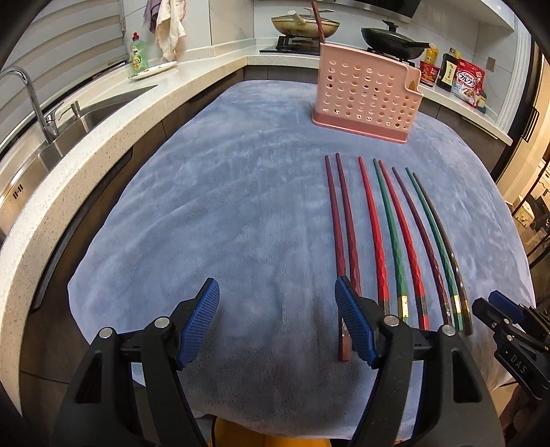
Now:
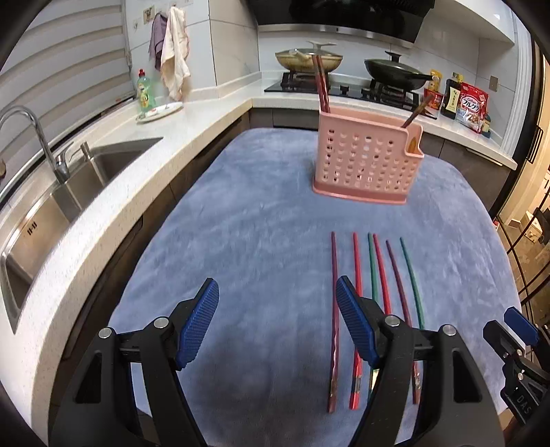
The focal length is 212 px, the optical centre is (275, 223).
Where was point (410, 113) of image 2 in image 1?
hidden
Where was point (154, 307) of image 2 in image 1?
[136, 230]
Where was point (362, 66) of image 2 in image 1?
[358, 35]
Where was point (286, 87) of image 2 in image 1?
[282, 49]
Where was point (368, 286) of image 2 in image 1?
[381, 204]
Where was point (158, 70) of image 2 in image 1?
[152, 32]
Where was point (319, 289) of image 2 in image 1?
[328, 203]
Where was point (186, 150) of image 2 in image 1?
[182, 91]
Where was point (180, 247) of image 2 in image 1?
[171, 169]
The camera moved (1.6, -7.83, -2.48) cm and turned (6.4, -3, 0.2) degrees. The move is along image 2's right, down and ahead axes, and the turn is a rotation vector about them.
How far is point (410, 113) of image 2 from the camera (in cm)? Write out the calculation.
In image 1: hidden, so can't triangulate
Estimated depth ≈ 63.4 cm
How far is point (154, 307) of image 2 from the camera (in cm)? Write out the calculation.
In image 1: (136, 230)
Lens distortion: too large to triangulate
Estimated depth ≈ 22.3 cm
